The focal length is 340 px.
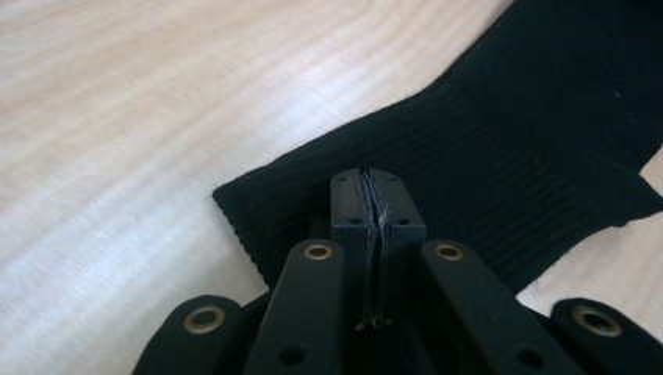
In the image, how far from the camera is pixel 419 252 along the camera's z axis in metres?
0.07

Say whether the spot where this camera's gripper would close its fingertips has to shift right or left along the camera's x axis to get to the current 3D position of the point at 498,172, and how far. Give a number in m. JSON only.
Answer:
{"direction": "right", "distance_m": 0.045}

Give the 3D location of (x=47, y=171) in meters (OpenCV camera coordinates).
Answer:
(-0.087, -0.005, 0.104)

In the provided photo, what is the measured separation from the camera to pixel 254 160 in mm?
115

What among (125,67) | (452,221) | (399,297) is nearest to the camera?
(399,297)

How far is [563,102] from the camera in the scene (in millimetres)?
137

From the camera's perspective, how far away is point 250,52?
131 mm

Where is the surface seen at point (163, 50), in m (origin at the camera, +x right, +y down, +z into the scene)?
(-0.062, -0.051, 0.126)

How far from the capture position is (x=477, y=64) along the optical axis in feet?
0.45

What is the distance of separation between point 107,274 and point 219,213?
0.04 metres

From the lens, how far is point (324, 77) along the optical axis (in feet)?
0.44

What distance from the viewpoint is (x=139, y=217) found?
10.3cm

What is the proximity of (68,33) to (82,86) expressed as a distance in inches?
0.95

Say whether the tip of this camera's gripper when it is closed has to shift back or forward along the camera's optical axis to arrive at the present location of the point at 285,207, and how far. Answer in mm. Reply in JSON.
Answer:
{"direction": "back", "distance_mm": 19}

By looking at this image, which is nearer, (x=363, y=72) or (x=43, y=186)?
(x=43, y=186)

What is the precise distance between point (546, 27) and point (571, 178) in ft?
0.28

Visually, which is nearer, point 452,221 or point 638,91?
point 452,221

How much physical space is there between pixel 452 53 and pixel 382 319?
0.398 ft

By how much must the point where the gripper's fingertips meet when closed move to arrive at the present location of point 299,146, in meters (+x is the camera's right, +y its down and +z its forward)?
(-0.021, -0.021, 0.003)

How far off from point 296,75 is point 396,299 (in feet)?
0.30

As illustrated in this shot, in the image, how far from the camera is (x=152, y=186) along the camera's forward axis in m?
0.11

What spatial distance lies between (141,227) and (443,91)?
0.11 meters

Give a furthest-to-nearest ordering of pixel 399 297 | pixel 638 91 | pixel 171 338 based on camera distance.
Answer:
pixel 638 91, pixel 399 297, pixel 171 338

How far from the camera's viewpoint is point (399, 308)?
0.08 metres

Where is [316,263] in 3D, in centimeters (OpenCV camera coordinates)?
(-0.3, 1.5, 6.9)

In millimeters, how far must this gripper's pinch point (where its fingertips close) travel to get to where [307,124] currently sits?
37
